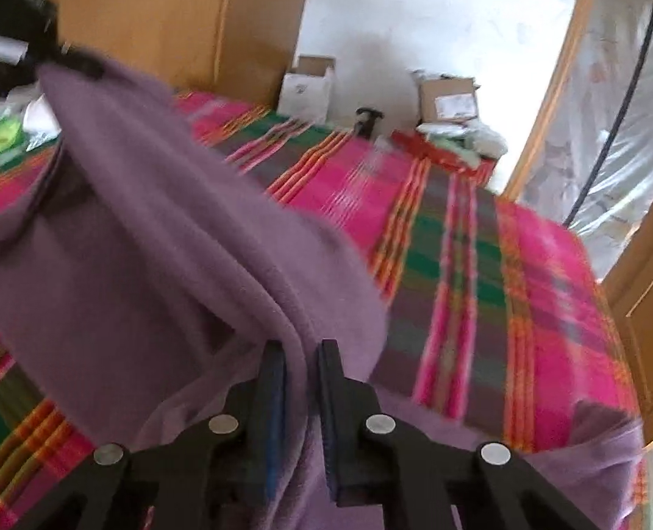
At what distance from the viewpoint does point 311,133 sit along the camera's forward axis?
0.548 meters

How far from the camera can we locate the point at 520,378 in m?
0.271

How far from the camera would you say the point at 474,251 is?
399 mm

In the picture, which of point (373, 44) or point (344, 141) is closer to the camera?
point (344, 141)

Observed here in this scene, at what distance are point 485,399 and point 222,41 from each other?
3.187 ft

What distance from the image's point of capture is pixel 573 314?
13.93 inches

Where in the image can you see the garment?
[160, 222]

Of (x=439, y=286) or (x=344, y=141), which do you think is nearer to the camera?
(x=439, y=286)

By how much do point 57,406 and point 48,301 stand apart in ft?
0.257

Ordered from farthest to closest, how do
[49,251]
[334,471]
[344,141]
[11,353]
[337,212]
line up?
[344,141] → [337,212] → [49,251] → [11,353] → [334,471]

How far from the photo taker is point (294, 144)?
1.644 feet

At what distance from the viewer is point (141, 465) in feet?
0.205

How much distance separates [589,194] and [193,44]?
1.776 m

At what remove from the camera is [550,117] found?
1.123m

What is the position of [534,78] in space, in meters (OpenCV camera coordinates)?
(0.756, -0.652, 1.071)

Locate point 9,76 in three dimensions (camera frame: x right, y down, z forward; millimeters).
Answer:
(-203, -121, 153)

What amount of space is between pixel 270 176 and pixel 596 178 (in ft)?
5.626

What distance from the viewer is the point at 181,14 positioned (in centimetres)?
78.2
